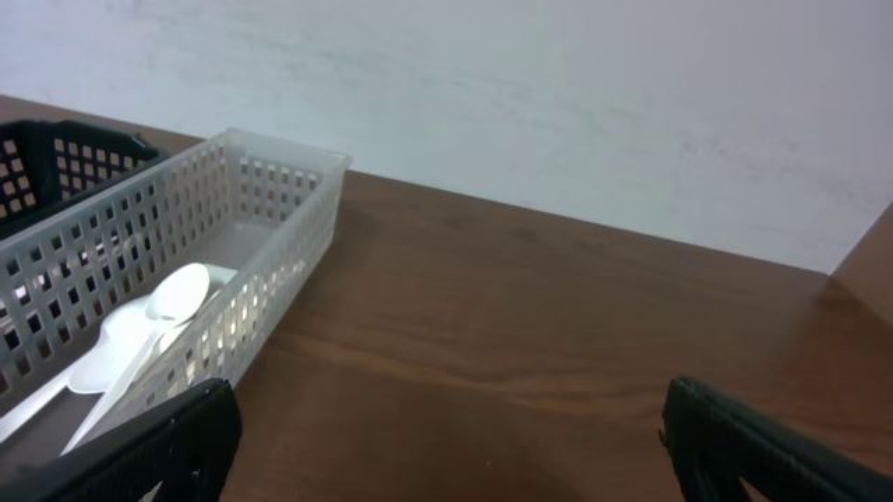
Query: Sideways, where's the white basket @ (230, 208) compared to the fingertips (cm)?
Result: 21.0cm left
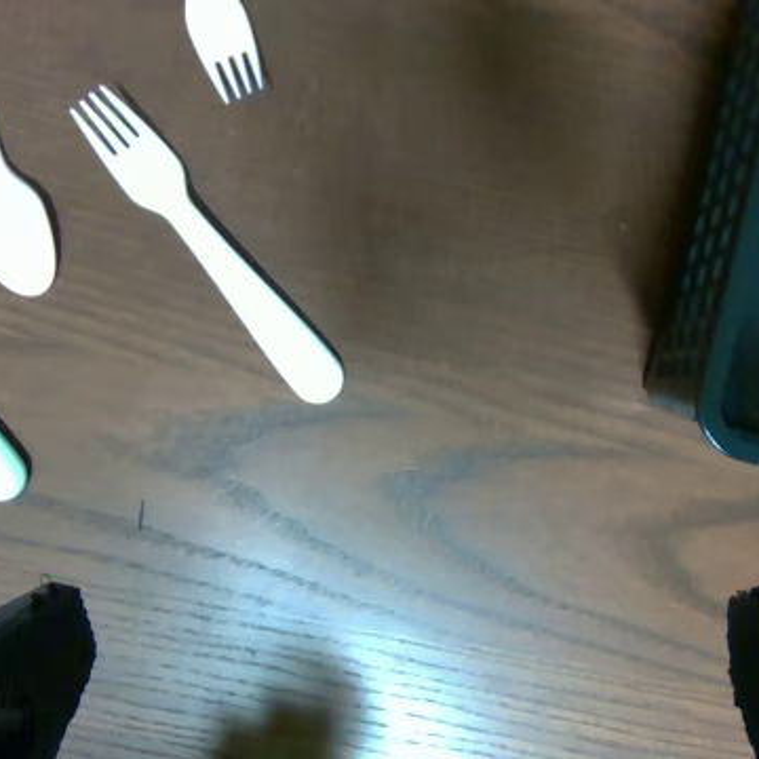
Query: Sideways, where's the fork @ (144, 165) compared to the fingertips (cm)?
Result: 10.9cm left
